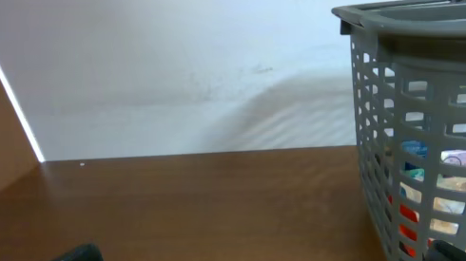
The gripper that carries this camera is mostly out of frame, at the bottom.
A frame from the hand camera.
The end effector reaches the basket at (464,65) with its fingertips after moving 0.12m right, 0.04m up and 0.12m forward.
